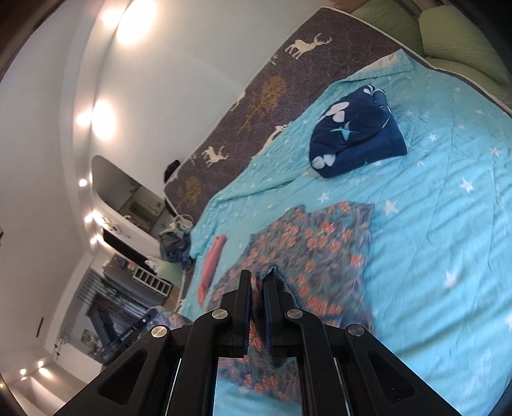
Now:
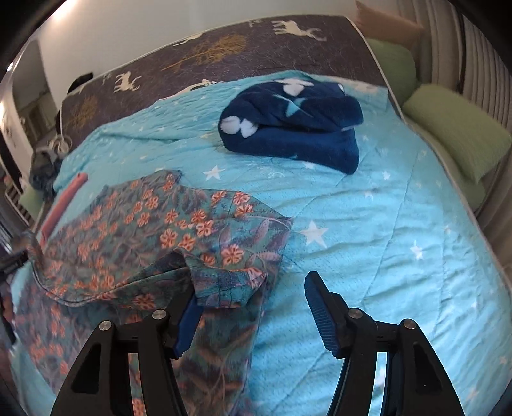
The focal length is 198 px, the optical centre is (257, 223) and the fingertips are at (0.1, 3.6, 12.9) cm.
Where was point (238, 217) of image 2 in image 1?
[344, 215]
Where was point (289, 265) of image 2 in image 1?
[380, 230]
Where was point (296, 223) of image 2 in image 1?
[378, 205]
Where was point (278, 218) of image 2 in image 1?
[365, 207]
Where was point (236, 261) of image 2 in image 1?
[349, 237]
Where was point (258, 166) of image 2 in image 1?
[348, 180]
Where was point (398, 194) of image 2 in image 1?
[445, 147]
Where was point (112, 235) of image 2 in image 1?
[273, 259]
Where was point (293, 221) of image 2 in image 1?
[376, 205]
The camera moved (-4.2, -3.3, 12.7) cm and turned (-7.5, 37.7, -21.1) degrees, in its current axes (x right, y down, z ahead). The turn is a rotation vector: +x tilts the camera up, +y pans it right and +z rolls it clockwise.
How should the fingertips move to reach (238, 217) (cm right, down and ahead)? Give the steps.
Same point in image 1: (344, 215)
Lens distortion: too large to triangulate
Depth ≈ 17.9 cm
Right of the camera = (x - centre x) · depth / focal length = (238 - 257) · 17.9 / 198 = -1.7 cm
Down from the camera = (y - centre y) · depth / focal length = (217 - 223) · 17.9 / 198 = -0.5 cm
From the fingertips = (right, down, depth) - fingertips = (-1.7, -0.5, 17.9) - (0.1, 3.6, 12.9) = (-1.8, -4.1, 5.0) cm
Between the fingers? no
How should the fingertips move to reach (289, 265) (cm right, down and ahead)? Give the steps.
Same point in image 1: (380, 230)
Lens distortion: too large to triangulate
Depth ≈ 16.3 cm
Right of the camera = (x - centre x) · depth / focal length = (289 - 257) · 16.3 / 198 = 2.6 cm
Down from the camera = (y - centre y) · depth / focal length = (265 - 223) · 16.3 / 198 = 3.5 cm
From the fingertips = (right, down, depth) - fingertips = (2.6, 3.5, 16.3) - (0.1, 3.6, 12.9) = (2.5, -0.1, 3.4) cm
Between the fingers? no
